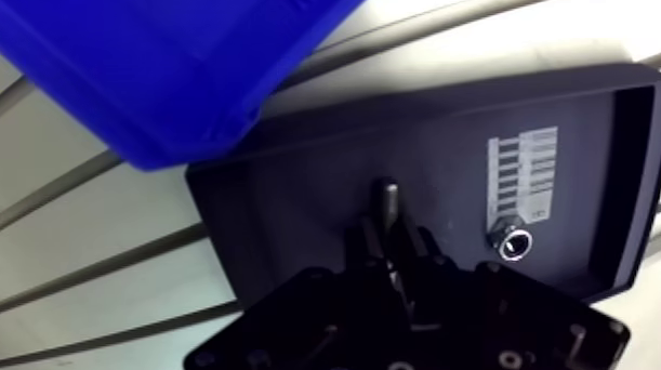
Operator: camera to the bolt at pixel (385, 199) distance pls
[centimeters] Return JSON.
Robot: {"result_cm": 16.7}
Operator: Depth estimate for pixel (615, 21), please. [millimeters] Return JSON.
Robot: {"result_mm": 148}
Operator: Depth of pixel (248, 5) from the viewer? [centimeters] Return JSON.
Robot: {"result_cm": 13.8}
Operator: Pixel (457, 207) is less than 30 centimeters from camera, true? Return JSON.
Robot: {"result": true}
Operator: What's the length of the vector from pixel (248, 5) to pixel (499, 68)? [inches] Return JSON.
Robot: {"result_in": 4.0}
